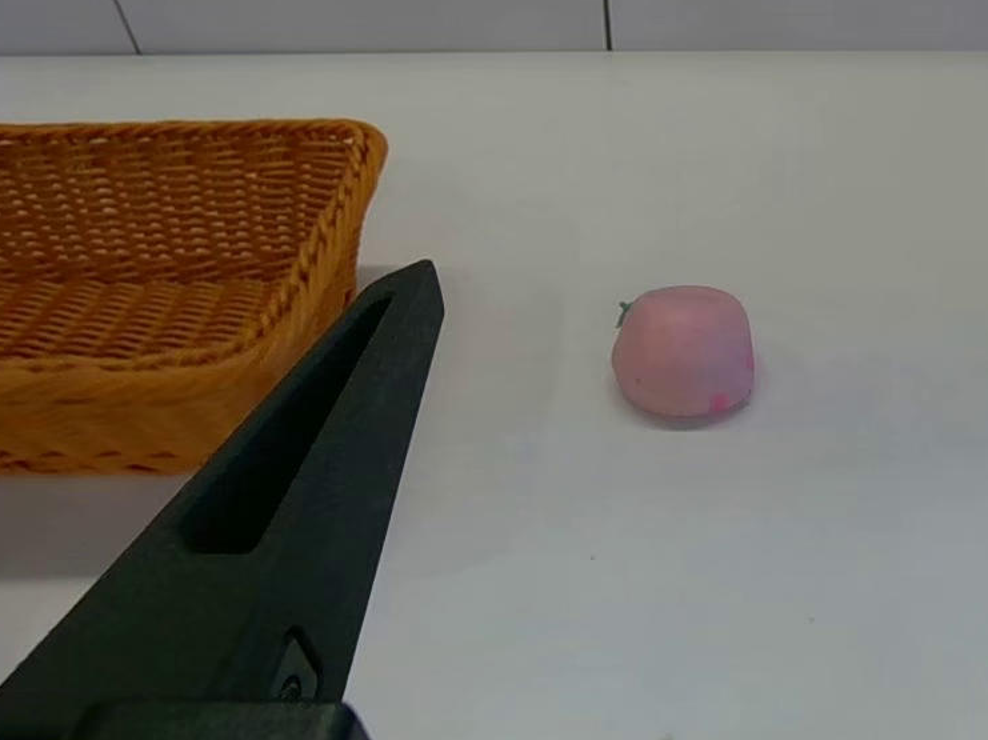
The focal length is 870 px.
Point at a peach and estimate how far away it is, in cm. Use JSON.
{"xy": [682, 352], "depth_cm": 38.1}
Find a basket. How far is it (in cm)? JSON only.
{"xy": [86, 288], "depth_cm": 47.9}
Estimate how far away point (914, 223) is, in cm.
50.8
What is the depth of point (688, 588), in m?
0.332
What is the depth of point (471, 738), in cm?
29.0
